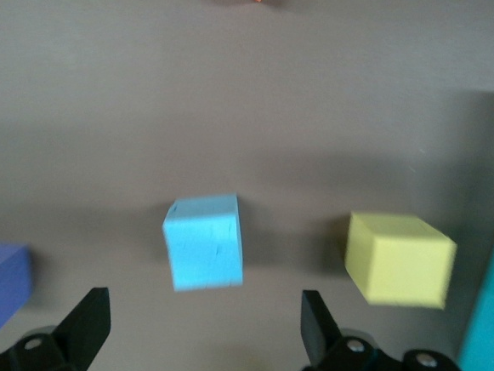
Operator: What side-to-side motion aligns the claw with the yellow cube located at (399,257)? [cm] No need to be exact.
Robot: 15 to the right
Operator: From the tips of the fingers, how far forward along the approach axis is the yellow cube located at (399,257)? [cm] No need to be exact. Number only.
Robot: 10
